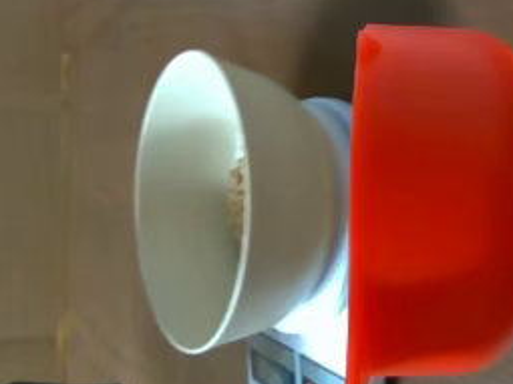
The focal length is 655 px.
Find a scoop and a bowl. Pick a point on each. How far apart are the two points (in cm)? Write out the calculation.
Scoop: pixel (441, 198), depth ~ 8.9 cm
Bowl: pixel (210, 207), depth ~ 44.4 cm
Difference in the image plane ~ 11.1 cm
Depth difference = 44.4 - 8.9 = 35.5 cm
Straight-line distance = sqrt(difference in the image plane**2 + depth difference**2) = sqrt(11.1**2 + 35.5**2) = 37.2 cm
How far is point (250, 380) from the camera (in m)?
0.50
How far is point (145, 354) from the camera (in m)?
0.75
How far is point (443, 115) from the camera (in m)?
0.09
